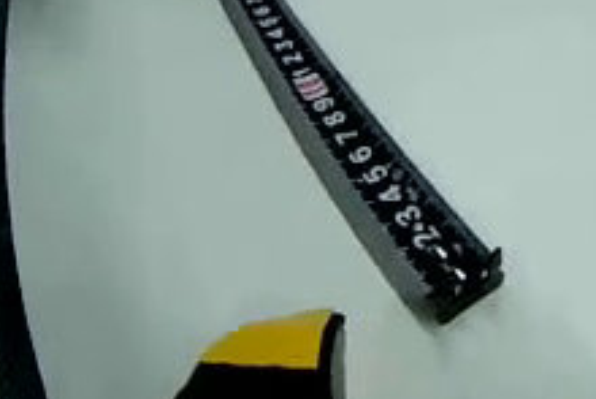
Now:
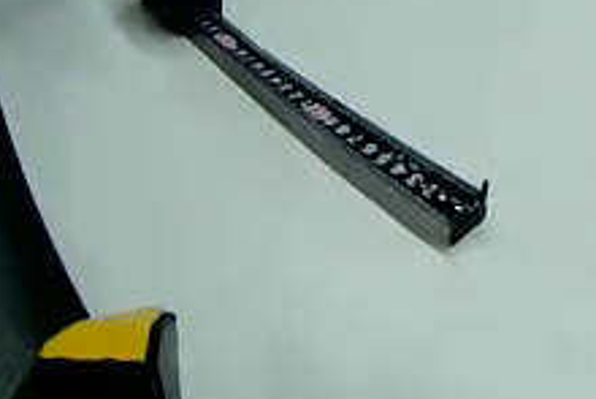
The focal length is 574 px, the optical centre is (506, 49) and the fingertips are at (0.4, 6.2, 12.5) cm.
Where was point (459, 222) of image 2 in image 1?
[458, 294]
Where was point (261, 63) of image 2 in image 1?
[268, 7]
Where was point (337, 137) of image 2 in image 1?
[323, 130]
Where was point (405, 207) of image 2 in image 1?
[388, 256]
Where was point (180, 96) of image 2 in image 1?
[182, 42]
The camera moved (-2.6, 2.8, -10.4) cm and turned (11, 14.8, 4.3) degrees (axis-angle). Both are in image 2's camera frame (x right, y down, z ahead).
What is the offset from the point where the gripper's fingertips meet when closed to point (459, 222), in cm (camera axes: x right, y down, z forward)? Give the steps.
Same point in image 1: (458, 294)
Lens distortion: significant, but it mostly cancels in the depth
Without the rotation = (458, 294) rotated by (-11, -14.8, -4.3) degrees = (314, 467)
Parallax in y = 467 − 222 = 245 px
Pixels from centre = 467 − 49 = 418 px
Depth = (focal length × move down − pixels from centre × move ahead) / parallax = (574 × 2.8 − 418 × (-10.4)) / 245 = (1607.2 − (-4347.2)) / 245 = 5954.4 / 245 = 24.3 cm
Right of the camera ≈ -2.0 cm
Down from the camera ≈ 7.6 cm
From the fingertips = (right, down, depth) − fingertips = (-2.0, 7.6, 24.3) − (0.4, 6.2, 12.5) = (-2.4, 1.4, 11.8) cm
If I closed now, would that point be between the fingertips? no
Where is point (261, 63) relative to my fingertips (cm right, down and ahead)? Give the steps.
Same point in image 1: (268, 7)
Lens distortion: significant, but it mostly cancels in the depth
Without the rotation = (268, 7) rotated by (-11, -14.8, -4.3) degrees = (67, 148)
Parallax in x = 67 − 261 = -194 px
Pixels from centre = 67 − 506 = -439 px
Depth = (focal length × move right − pixels from centre × move ahead) / parallax = (574 × (-2.6) − (-439) × (-10.4)) / (-194) = (-1492.4 − 4565.6) / (-194) = -6058 / (-194) = 31.2 cm
Right of the camera ≈ -14.2 cm
Down from the camera ≈ 0.8 cm
From the fingertips = (right, down, depth) − fingertips = (-14.2, 0.8, 31.2) − (0.4, 6.2, 12.5) = (-14.6, -5.4, 18.7) cm
If I closed now, would that point be between the fingertips? no
